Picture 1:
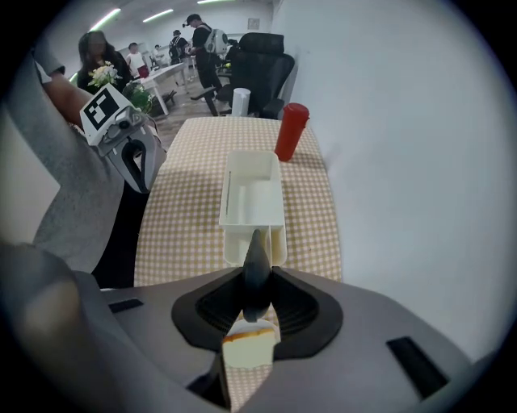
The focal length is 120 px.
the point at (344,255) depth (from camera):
30.3 centimeters
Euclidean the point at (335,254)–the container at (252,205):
28.3 centimeters
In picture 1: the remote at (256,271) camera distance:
9.3 centimeters
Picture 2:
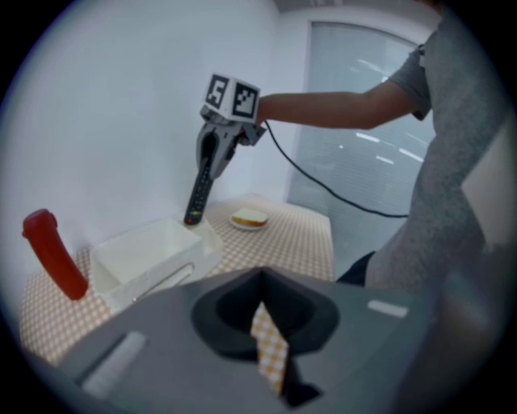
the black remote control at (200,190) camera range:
23.7 centimeters
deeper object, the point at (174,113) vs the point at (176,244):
The point at (174,113)
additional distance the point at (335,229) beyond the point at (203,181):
50.2 centimeters
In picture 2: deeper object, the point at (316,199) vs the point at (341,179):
The point at (316,199)
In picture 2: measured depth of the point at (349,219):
68.3 centimeters
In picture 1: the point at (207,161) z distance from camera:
37.7 centimeters
